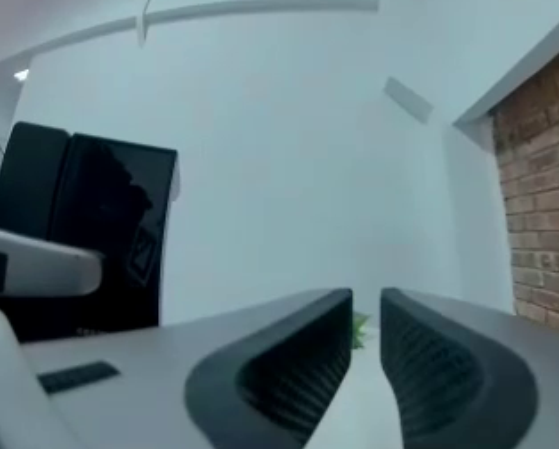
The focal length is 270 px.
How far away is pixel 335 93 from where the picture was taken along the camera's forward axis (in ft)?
3.317

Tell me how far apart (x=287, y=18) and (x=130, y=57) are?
0.844m

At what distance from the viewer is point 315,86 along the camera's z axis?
1.028 meters

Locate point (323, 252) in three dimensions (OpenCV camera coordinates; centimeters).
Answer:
(15.8, 10.6, 101.6)

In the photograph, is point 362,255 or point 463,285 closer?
point 463,285

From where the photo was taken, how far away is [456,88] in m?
0.684

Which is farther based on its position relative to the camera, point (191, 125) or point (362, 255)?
point (191, 125)

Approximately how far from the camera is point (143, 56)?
1202 mm

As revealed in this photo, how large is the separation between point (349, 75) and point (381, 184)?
498 millimetres

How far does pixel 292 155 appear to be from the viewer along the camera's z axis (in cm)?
104.6

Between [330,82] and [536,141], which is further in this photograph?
[330,82]

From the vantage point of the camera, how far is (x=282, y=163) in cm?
105.3

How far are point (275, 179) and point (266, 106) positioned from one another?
0.316 m

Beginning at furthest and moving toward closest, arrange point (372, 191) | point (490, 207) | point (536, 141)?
point (372, 191) → point (490, 207) → point (536, 141)

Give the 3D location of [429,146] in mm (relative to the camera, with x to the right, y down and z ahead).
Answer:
(576, -286, 895)

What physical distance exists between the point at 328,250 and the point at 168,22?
4.586ft

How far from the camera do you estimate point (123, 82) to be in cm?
121.9

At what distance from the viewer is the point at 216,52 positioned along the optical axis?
1125 mm

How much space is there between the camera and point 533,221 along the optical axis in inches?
22.95

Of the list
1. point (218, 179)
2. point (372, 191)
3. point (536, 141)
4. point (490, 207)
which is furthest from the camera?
point (218, 179)

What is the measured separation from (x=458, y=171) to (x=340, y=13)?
3.124 ft

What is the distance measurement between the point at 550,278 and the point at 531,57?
0.620 meters

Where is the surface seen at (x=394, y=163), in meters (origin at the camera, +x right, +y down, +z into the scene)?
(0.445, -0.232, 0.966)
